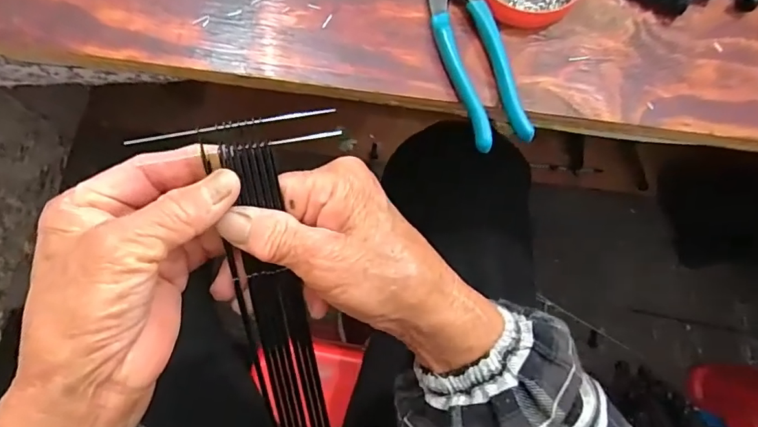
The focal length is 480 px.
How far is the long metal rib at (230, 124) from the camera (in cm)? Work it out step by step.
Opposite edges: (123, 143), (334, 109)
Real size: about 9.8 cm
Apparent size = sqrt((334 - 123)^2 + (143 - 109)^2) = 214 px
Distance from the camera = focal length * real size / apparent size = 480 * 9.8 / 214 = 22.0 cm
